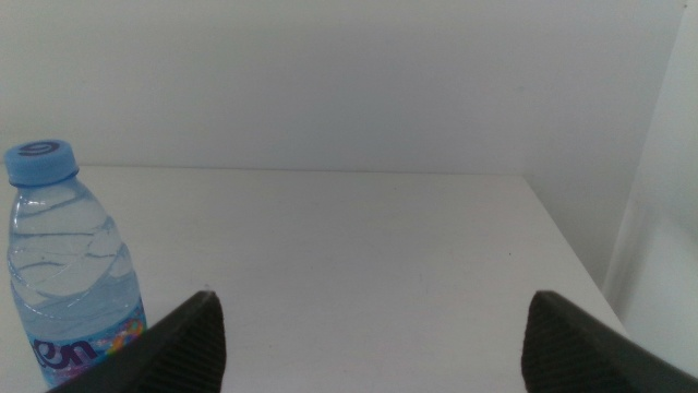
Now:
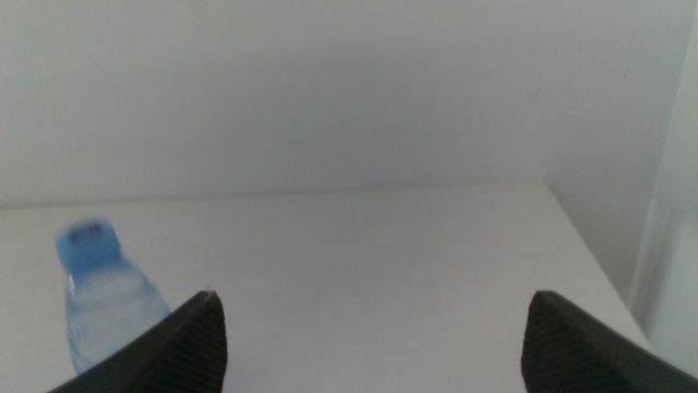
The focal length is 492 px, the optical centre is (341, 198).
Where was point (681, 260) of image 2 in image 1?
[654, 262]
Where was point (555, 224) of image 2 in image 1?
[533, 214]
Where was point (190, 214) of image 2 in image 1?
[160, 184]
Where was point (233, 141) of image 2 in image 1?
[212, 113]
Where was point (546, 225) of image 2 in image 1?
[524, 215]
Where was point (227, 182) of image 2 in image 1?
[202, 156]
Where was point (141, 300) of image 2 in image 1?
[96, 236]
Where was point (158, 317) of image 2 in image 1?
[115, 258]
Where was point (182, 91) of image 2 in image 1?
[162, 55]
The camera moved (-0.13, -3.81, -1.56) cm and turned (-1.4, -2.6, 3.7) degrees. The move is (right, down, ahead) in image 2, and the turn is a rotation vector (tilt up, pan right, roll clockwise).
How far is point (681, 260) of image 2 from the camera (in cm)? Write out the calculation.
In image 1: (654, 262)
Lens distortion: small
With the camera's turn undone = (654, 262) rotated by (1.4, 2.6, -3.7) degrees = (689, 230)
Disparity in y = 230 - 260 = -30 px
Pixels from centre = 230 - 198 = 32 px
Depth = (focal length * move down - pixels from centre * move ahead) / disparity = (492 * (-3.81) - 32 * (-1.56)) / (-30) = (-1874.52 - (-49.92)) / (-30) = -1824.6 / (-30) = 60.8 cm
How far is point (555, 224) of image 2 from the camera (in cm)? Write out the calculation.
In image 1: (533, 214)
Lens distortion: small
With the camera's turn undone = (533, 214) rotated by (1.4, 2.6, -3.7) degrees = (559, 189)
Disparity in y = 189 - 224 = -35 px
Pixels from centre = 189 - 198 = -9 px
Depth = (focal length * move down - pixels from centre * move ahead) / disparity = (492 * (-3.81) - (-9) * (-1.56)) / (-35) = (-1874.52 - 14.04) / (-35) = -1888.56 / (-35) = 54.0 cm
